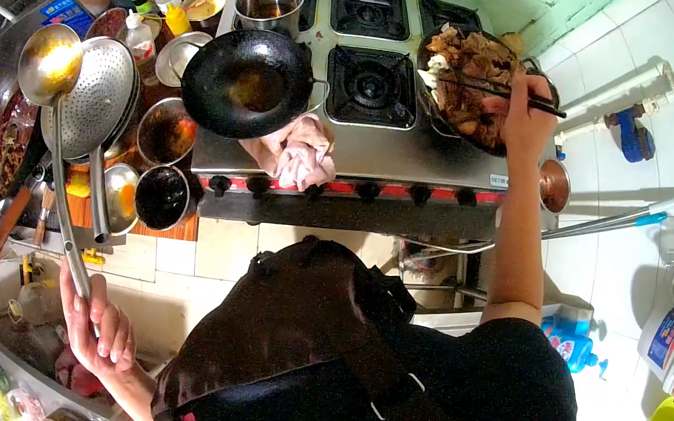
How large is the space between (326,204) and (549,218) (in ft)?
2.189

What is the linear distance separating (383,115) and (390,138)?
0.046 meters

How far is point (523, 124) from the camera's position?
10.71 inches

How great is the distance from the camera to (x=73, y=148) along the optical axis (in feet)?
1.389

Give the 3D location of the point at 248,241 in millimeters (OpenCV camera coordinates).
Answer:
(-421, 148, 1342)

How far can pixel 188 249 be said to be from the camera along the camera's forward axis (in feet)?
4.392

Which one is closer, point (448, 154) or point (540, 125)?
point (540, 125)

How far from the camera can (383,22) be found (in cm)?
55.0

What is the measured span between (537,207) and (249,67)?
1.698ft

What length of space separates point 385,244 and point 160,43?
1.262 metres

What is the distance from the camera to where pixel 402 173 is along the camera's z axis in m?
0.555

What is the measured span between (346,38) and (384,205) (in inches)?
14.43

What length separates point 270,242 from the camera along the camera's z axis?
1390mm

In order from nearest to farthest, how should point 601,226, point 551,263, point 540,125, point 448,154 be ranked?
point 540,125 → point 448,154 → point 601,226 → point 551,263

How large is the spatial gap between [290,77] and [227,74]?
116 millimetres

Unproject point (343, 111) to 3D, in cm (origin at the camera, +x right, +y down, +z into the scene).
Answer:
(1.4, -19.0, 53.3)

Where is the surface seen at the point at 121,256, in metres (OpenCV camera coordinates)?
(-1.190, 0.244, 1.265)

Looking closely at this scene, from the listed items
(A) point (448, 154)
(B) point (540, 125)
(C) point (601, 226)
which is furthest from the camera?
(C) point (601, 226)

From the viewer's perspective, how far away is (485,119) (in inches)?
17.32

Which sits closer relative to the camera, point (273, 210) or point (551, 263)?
point (273, 210)

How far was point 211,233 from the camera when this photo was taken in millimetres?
1334

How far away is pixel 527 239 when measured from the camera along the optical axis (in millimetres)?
310
